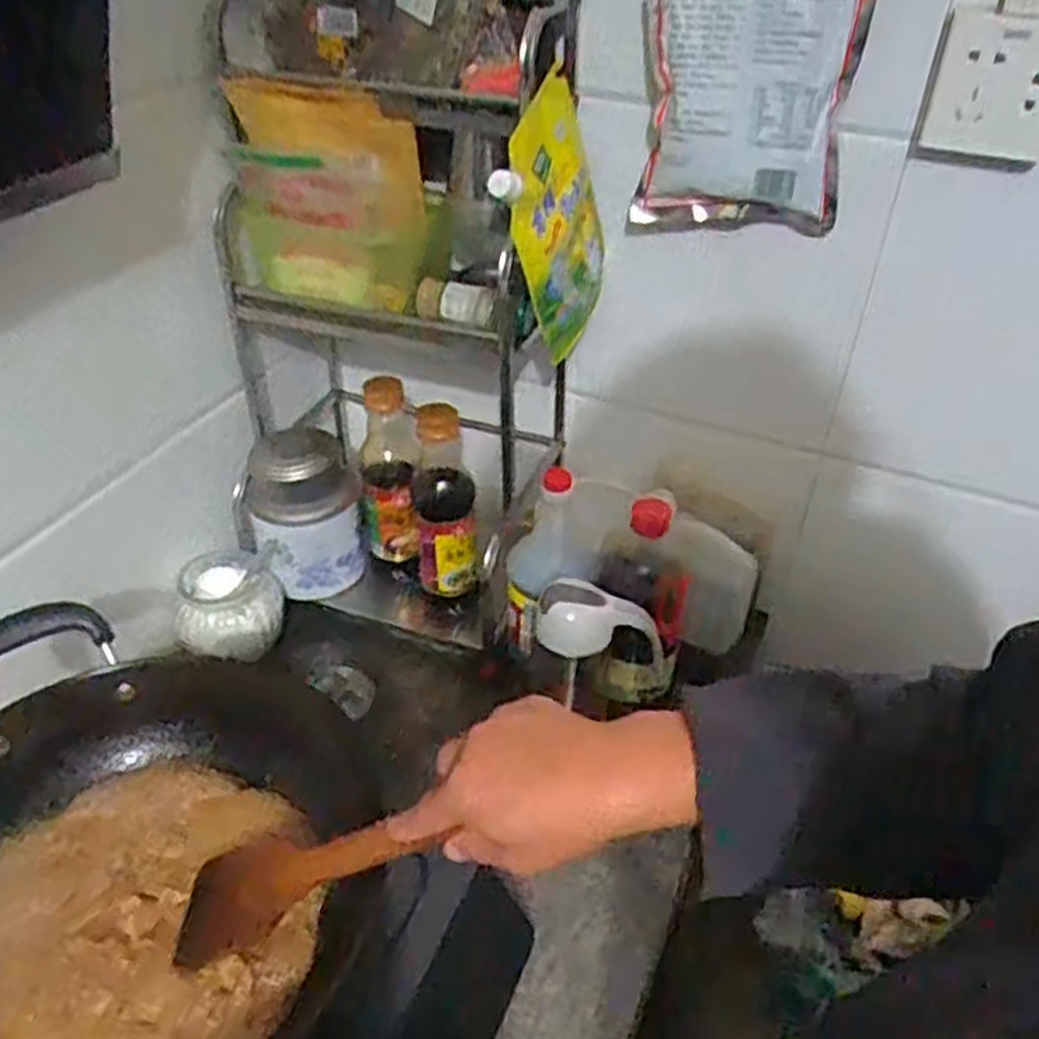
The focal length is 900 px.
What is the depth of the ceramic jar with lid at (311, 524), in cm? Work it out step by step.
Edges: (303, 426), (303, 601)
Actual size ≈ 18.8 cm
Size in pixels = 601 - 426 = 175 px
Depth = focal length × actual size / size in pixels = 900 × 18.8 / 175 = 96.7 cm
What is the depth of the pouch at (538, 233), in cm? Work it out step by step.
Edges: (553, 65), (557, 364)
Actual size ≈ 26.0 cm
Size in pixels = √((557 - 553)² + (364 - 65)²) = 299 px
Depth = focal length × actual size / size in pixels = 900 × 26.0 / 299 = 78.3 cm
